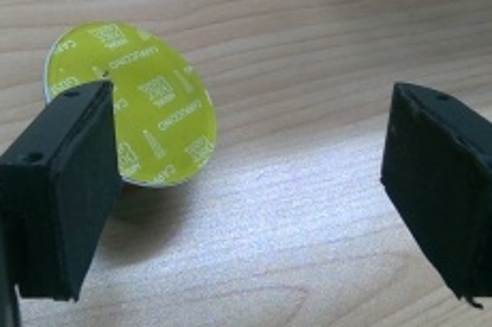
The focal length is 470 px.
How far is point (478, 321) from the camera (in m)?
0.15
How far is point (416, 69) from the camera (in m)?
0.21
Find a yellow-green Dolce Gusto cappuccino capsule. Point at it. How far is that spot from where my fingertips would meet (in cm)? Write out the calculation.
Where the fingertips would meet: pixel (243, 101), depth ≈ 10.8 cm
Yellow-green Dolce Gusto cappuccino capsule: pixel (103, 52), depth ≈ 13.1 cm
Ahead = object depth - fingertip depth = 13.1 - 10.8 = 2.3 cm
Right of the fingertips ≈ -3.8 cm
Down from the fingertips ≈ -1.5 cm
Total distance = √(ahead² + right² + down²) = √(2.3² + (-3.8)² + (-1.5)²) = 4.7 cm
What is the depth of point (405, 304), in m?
0.15
